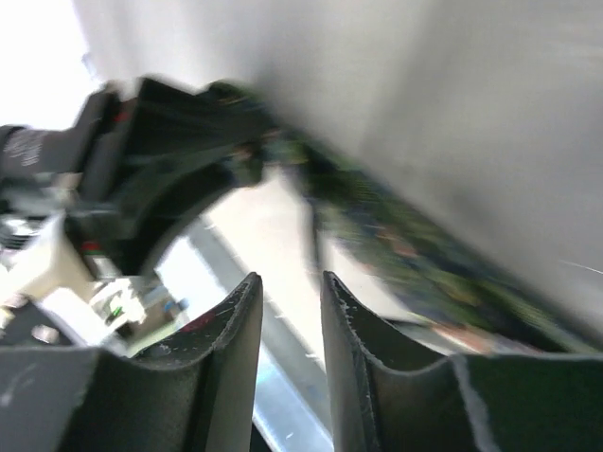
Question: Let me know the depth of the surface at <321, 24>.
Answer: Around 170 millimeters.

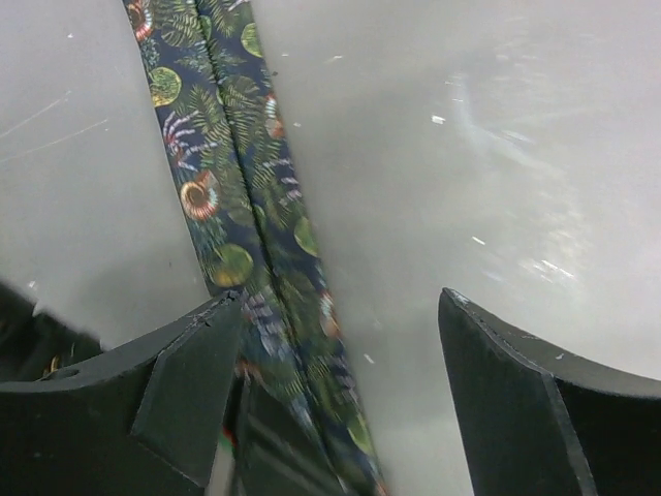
Question: Let me know the depth of the surface at <71, 75>.
Answer: Around 211 millimeters.

